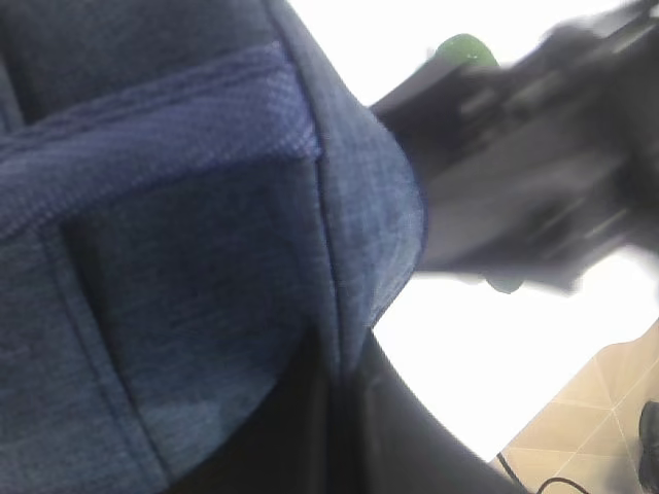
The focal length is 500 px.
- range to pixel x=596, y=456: 170 cm.
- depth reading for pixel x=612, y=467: 174 cm.
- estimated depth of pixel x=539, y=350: 39 cm.
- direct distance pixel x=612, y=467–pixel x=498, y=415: 174 cm.
